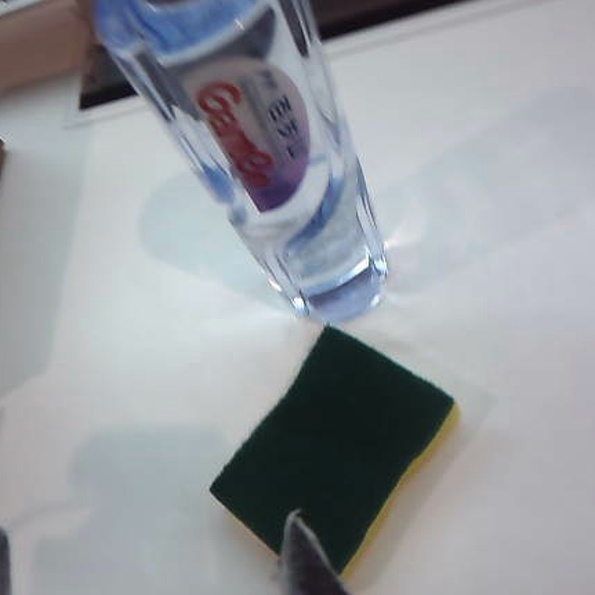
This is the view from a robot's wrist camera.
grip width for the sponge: 6.4 cm
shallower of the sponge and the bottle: the bottle
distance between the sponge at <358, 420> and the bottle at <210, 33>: 19.0 cm
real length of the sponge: 10.0 cm
